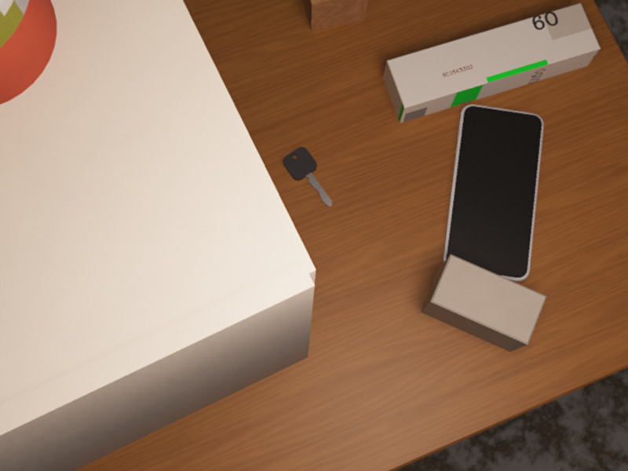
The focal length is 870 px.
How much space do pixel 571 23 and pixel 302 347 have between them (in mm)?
367

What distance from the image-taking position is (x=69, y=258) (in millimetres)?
373

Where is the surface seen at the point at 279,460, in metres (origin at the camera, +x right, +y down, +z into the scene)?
(-0.028, 0.178, 0.687)

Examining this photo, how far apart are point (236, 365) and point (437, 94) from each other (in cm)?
31.7

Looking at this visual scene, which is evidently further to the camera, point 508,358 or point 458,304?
point 508,358

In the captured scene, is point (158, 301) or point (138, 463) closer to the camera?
point (158, 301)

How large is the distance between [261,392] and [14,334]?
1.163ft

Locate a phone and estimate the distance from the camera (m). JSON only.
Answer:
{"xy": [494, 190], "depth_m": 0.732}

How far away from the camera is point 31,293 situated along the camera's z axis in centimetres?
36.9

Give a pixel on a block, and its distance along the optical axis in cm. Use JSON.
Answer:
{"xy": [483, 304], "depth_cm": 65.8}

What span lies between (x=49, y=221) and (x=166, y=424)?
1.097 ft

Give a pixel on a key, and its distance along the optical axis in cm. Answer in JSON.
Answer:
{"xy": [304, 169], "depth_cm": 73.8}

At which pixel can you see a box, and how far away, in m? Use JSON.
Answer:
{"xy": [490, 62], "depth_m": 0.727}

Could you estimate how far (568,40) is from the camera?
2.405 feet

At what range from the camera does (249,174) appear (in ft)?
1.26

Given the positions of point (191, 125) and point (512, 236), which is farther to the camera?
point (512, 236)

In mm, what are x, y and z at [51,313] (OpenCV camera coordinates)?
(-111, 33, 368)

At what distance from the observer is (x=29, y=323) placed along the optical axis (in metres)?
0.37

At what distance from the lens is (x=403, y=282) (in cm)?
72.1

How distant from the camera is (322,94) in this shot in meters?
0.76

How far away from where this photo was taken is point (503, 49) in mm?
730
